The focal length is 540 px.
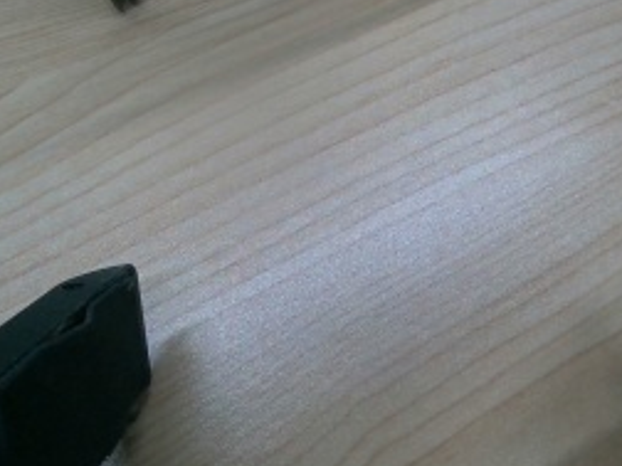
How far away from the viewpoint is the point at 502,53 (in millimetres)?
134

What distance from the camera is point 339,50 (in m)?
0.137

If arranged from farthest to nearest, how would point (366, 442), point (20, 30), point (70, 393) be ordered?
point (20, 30), point (366, 442), point (70, 393)

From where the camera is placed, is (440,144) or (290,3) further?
(290,3)

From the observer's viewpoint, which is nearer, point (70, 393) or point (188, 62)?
point (70, 393)

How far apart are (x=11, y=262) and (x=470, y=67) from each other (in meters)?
0.112

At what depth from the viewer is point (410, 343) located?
9.9cm

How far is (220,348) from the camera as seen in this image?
101mm

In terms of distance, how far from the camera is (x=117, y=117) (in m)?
0.129

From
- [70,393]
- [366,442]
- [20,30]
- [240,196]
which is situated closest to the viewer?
[70,393]

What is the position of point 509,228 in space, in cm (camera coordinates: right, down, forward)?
(4.2, -0.1, 11.0)

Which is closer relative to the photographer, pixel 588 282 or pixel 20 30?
pixel 588 282

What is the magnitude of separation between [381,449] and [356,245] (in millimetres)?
40

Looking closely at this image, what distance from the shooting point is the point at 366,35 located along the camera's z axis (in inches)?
5.47

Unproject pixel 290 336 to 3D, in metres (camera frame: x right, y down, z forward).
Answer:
(-0.004, 0.020, 0.101)

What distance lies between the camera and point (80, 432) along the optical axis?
0.070 meters

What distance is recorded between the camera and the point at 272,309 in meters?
0.104

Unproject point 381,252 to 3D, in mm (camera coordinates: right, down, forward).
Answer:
(14, 4, 109)

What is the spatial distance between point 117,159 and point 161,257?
0.093 feet

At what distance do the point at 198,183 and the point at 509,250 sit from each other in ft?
0.222

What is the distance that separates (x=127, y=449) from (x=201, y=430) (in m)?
0.013

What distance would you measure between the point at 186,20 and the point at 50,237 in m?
0.067

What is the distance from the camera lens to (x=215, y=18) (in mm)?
144
